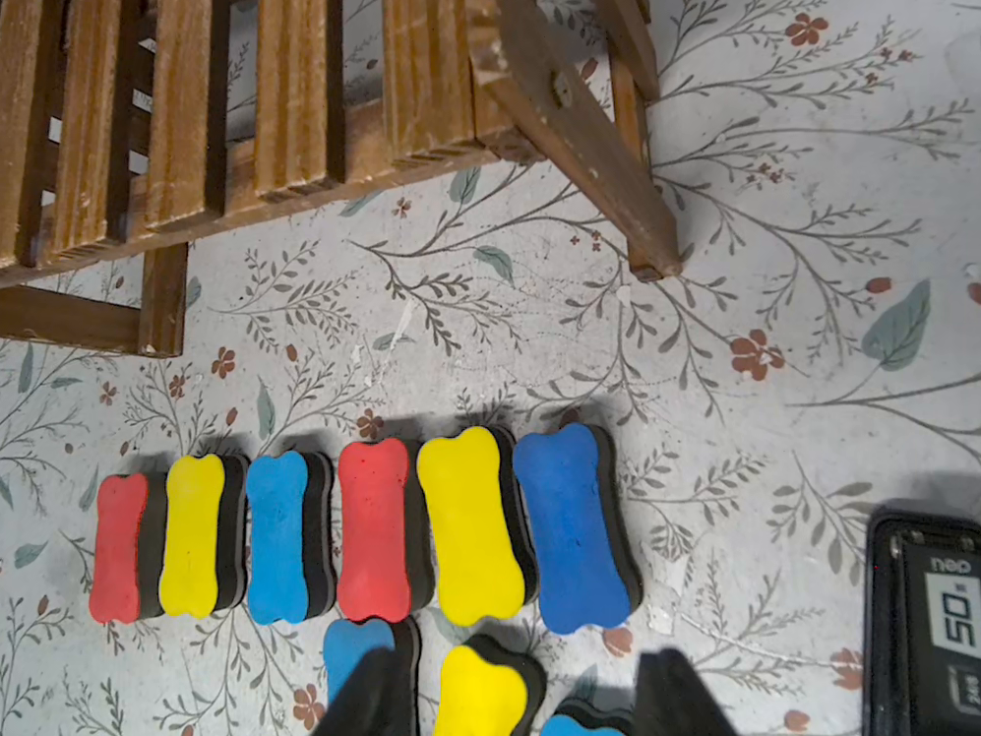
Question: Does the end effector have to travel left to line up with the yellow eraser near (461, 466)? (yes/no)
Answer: yes

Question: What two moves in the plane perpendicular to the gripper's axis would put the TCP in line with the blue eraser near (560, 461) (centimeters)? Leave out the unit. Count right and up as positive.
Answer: +1.1, -8.1

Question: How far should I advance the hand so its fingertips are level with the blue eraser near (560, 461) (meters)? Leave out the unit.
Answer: 0.146

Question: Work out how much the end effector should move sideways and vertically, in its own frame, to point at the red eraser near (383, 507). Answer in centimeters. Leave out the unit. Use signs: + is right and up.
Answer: -6.5, -11.6

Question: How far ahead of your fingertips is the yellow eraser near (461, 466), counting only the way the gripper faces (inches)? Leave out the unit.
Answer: 6.3

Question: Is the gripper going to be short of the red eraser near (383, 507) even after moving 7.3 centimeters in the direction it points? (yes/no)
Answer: yes

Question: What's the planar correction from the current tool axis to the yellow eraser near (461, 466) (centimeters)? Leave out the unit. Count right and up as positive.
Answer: -3.0, -9.5

